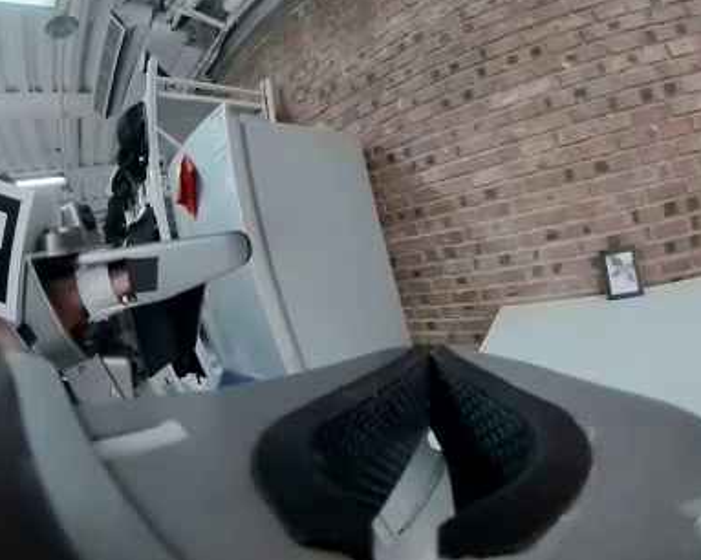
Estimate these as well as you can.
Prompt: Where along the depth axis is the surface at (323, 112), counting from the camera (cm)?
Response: 111.7 cm.

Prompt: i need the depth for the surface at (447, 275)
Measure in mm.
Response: 975 mm.

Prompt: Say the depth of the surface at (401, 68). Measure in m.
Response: 0.807 m.

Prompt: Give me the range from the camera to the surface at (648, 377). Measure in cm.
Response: 32.2 cm.

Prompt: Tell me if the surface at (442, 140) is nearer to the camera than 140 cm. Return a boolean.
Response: True

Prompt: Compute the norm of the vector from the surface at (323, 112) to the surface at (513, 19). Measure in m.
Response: 0.877 m.

